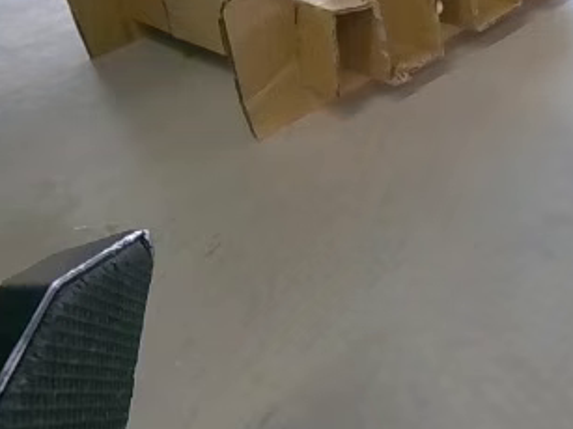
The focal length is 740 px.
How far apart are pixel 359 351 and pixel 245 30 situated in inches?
4.66

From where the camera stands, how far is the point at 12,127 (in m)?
0.29

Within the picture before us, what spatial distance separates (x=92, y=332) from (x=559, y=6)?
257 millimetres

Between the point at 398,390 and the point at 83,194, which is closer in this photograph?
the point at 398,390

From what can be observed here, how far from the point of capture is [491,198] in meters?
0.19

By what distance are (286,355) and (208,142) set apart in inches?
4.04

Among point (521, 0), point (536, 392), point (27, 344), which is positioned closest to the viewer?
point (27, 344)

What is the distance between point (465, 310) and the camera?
6.37 inches

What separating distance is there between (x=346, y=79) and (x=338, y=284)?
9.4 cm

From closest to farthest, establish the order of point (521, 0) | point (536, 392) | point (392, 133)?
point (536, 392)
point (392, 133)
point (521, 0)

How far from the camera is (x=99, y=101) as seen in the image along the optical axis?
0.966 feet

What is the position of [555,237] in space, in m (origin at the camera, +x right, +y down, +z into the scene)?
(0.064, 0.006, 0.173)

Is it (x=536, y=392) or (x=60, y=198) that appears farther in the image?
(x=60, y=198)

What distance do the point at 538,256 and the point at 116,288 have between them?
111mm

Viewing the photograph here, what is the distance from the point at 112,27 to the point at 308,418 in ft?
0.77

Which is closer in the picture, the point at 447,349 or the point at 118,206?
the point at 447,349

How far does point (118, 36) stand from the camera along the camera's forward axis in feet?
1.10

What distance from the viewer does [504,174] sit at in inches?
7.78

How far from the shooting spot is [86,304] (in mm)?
81

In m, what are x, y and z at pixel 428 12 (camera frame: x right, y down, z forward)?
(0.048, -0.068, 0.245)

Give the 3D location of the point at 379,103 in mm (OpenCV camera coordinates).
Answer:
(31, -37, 244)

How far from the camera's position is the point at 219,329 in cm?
17.5

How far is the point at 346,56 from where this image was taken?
247 mm
